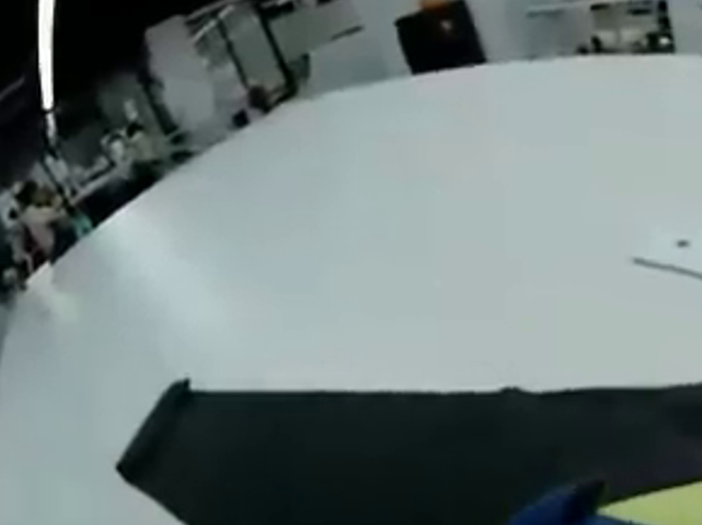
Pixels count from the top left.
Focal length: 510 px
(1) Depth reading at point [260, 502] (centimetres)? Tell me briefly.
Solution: About 26.0 cm.
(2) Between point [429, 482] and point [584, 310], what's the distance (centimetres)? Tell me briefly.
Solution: Roughly 13.9 cm.
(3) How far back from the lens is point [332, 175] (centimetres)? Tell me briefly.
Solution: Depth: 74.1 cm.
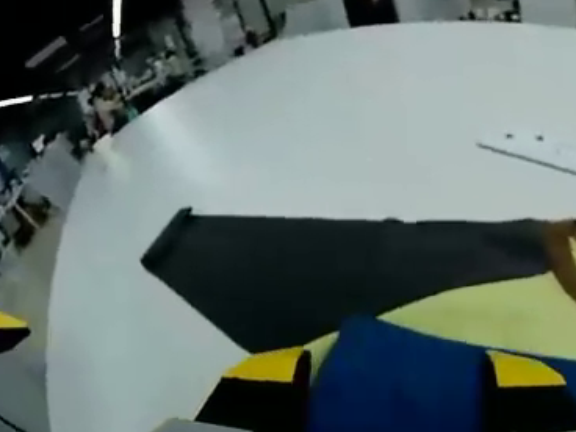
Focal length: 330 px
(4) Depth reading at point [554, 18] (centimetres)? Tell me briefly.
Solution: About 121.7 cm.
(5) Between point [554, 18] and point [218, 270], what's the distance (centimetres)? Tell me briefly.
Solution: Roughly 218.8 cm.
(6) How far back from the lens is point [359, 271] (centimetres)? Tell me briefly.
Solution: Depth: 23.7 cm.
